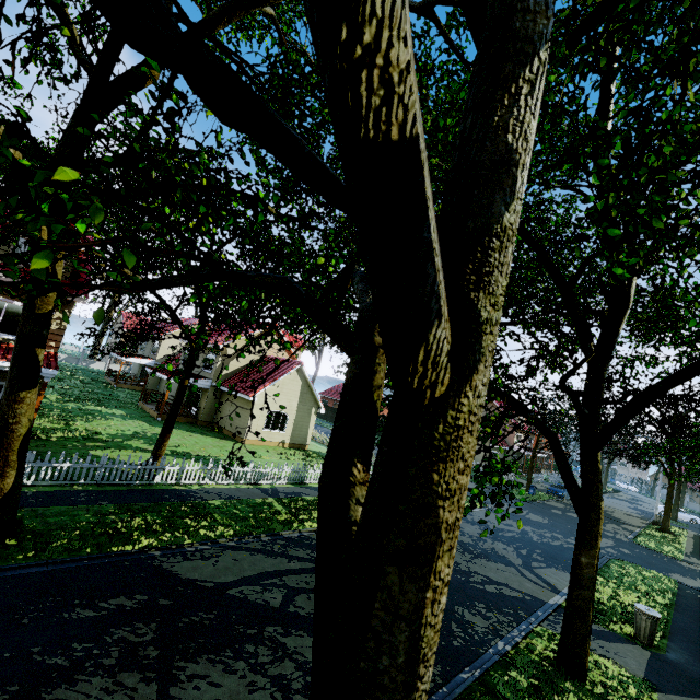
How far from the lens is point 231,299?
805 centimetres

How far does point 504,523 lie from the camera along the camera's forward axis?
21625 millimetres

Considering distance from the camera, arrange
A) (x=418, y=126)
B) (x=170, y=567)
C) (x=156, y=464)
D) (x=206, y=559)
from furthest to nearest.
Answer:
(x=156, y=464)
(x=206, y=559)
(x=170, y=567)
(x=418, y=126)

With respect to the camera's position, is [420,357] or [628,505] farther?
[628,505]

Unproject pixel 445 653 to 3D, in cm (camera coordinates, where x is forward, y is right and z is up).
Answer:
(835, 228, -724)

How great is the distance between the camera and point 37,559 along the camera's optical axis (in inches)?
318

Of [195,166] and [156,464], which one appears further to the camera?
[156,464]

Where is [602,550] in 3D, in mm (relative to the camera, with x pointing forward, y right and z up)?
(20953, 15093, -12015)

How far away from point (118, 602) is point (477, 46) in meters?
10.6

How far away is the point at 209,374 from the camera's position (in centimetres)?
2820

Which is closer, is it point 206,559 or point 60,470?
point 206,559

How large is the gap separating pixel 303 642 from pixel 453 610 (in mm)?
5067

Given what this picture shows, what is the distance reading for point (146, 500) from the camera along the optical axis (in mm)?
12164

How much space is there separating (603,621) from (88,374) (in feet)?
160

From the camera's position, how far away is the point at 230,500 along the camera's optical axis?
14008 mm

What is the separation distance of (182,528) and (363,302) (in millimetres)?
10920

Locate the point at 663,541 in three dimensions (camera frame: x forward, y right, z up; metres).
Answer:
(27.59, 24.71, -15.13)

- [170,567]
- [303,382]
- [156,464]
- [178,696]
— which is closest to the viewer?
[178,696]

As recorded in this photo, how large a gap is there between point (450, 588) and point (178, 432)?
18.7 m

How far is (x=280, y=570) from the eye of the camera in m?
10.1

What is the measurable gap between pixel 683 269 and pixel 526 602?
37.9ft

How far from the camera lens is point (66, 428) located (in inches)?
703

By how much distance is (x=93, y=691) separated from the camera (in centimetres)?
541
